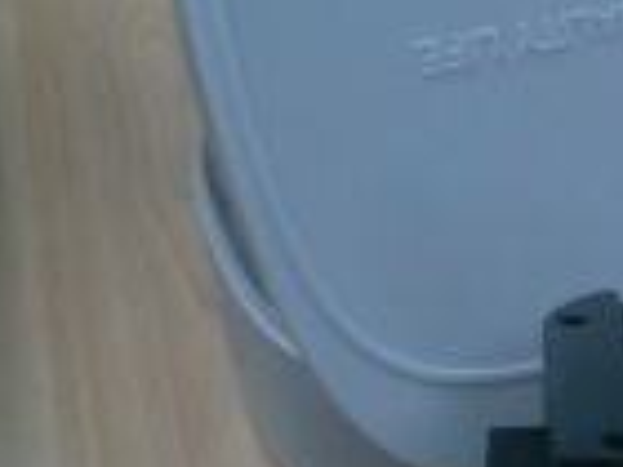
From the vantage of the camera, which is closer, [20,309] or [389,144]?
[389,144]

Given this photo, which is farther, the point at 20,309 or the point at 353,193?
the point at 20,309

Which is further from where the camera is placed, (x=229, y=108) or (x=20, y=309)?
(x=20, y=309)

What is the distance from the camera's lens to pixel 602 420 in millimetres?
81

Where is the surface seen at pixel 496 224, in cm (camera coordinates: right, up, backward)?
(2.5, 0.1, -12.9)

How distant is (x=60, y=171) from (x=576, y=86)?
23.5cm

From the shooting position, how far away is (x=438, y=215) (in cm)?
12.6

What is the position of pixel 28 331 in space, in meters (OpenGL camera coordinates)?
(-0.074, -0.027, -0.287)

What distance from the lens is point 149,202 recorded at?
0.324 metres

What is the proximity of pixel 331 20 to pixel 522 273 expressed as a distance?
0.043 metres

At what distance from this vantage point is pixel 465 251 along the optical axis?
0.127m

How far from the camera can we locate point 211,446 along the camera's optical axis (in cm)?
25.0

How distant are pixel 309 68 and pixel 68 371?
0.162m

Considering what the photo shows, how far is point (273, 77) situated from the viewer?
13.6 cm

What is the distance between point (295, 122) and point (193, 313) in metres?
0.157

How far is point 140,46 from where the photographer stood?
1.284ft

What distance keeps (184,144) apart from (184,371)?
101mm

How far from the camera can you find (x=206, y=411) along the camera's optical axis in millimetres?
258

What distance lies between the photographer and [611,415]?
0.266 feet

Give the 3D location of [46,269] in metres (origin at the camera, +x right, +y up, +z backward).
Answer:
(-0.074, -0.011, -0.305)

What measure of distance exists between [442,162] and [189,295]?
0.572 ft
